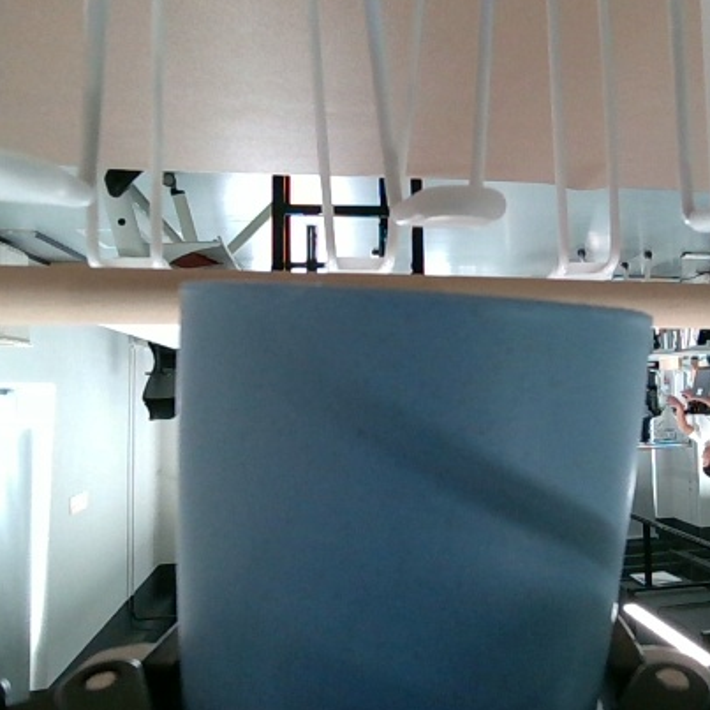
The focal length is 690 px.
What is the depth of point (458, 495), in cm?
9.0
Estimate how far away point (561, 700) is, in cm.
10.1
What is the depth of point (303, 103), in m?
0.453
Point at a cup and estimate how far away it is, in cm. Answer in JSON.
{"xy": [406, 511], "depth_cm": 8.9}
